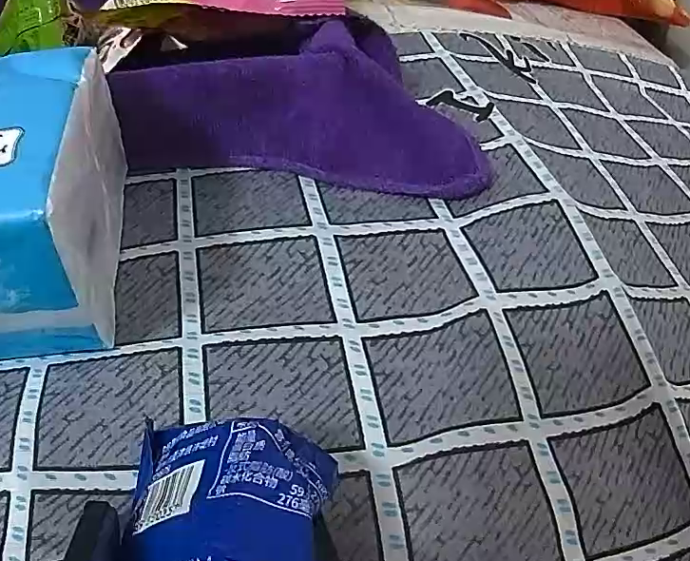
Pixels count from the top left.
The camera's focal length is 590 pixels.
Input: How far away does point (x=184, y=414) sit from the point where this was shot? Reply in plain English.
Output: Point (x=184, y=414) has a depth from the camera of 13.5 cm.
Input: Tell me if point (x=678, y=444) is farther away than point (x=199, y=82).
Output: No
Input: depth of point (x=62, y=390)
Reply in plain English.
Output: From the lens, point (x=62, y=390) is about 13.5 cm away.
Input: Depth order question: does point (x=188, y=261) come after point (x=54, y=36) going away from the camera?
Output: No
Input: Between point (x=678, y=444) and point (x=54, y=36), how far is it? Reply in plain English.
Output: The straight-line distance between point (x=54, y=36) and point (x=678, y=444) is 27.4 cm.
Input: depth from camera for point (x=9, y=433)
Reply in plain English.
Output: The z-distance from the camera to point (x=9, y=433) is 12.4 cm.
Input: In three-dimensional space, how far apart are point (x=188, y=261) and point (x=184, y=414)? Reply in plain English.
Output: Point (x=184, y=414) lies at a distance from point (x=188, y=261) of about 5.3 cm.
Input: How distant is point (x=9, y=433) from point (x=62, y=390)? Reply in plain English.
Output: distance from point (x=62, y=390) to point (x=9, y=433) is roughly 1.8 cm
